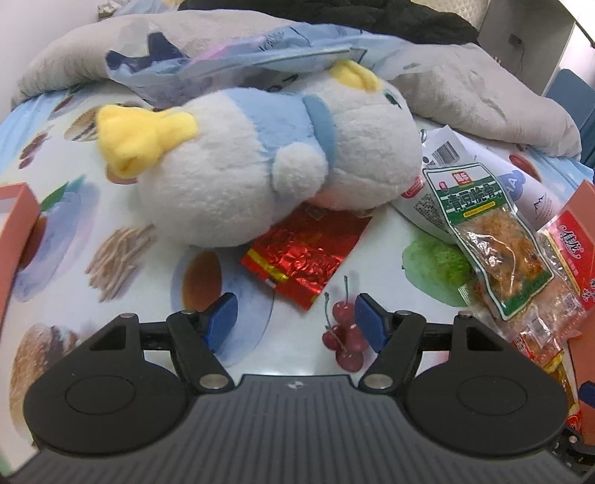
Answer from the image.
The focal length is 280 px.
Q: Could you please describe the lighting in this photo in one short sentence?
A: The scene is evenly and brightly lit, with only soft shadows.
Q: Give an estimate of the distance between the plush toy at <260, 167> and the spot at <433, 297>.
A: Approximately 16.1 centimeters.
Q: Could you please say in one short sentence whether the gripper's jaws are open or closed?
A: The gripper's jaws are open, with a clear gap between their blue tips.
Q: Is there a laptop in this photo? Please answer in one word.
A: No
